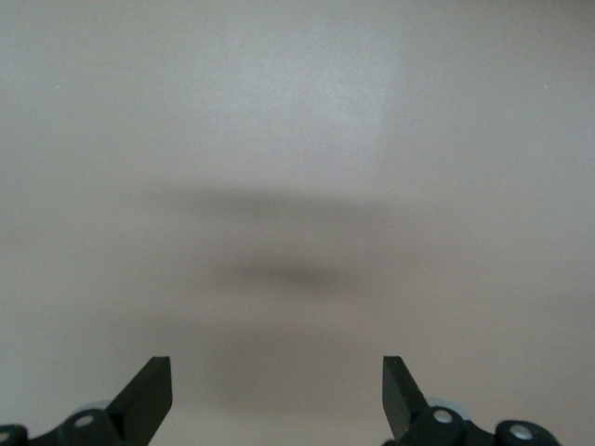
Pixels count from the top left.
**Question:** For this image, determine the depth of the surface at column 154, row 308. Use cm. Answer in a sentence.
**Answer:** The image puts the surface at column 154, row 308 at a depth of 48.4cm.

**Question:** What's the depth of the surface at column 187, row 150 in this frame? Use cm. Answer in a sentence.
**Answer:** The camera sees the surface at column 187, row 150 at a depth of 43.8cm.

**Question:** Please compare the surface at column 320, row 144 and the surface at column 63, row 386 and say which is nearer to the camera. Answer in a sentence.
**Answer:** In the comparison between the surface at column 320, row 144 and the surface at column 63, row 386, the closer to the camera is the surface at column 320, row 144.

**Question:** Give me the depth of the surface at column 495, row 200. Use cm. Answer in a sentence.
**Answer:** In camera coordinates, the surface at column 495, row 200 has a depth of 45.4cm.

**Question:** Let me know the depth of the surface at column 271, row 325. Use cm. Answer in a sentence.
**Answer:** The camera sees the surface at column 271, row 325 at a depth of 49.0cm.

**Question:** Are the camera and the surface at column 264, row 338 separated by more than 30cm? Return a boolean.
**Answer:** true

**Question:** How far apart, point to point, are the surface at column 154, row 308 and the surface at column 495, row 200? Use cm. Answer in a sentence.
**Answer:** From the surface at column 154, row 308 to the surface at column 495, row 200 it is 46.8cm.

